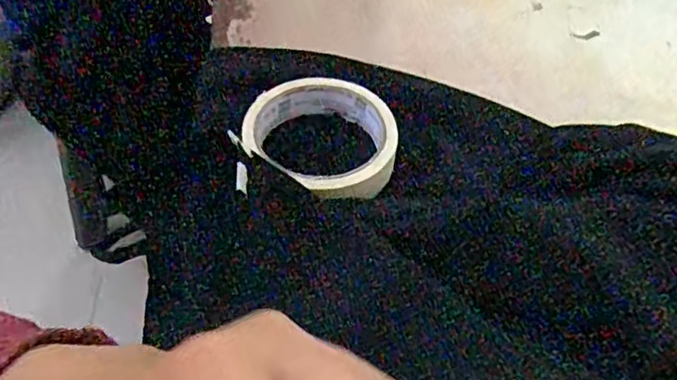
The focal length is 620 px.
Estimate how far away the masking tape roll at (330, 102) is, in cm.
38.4
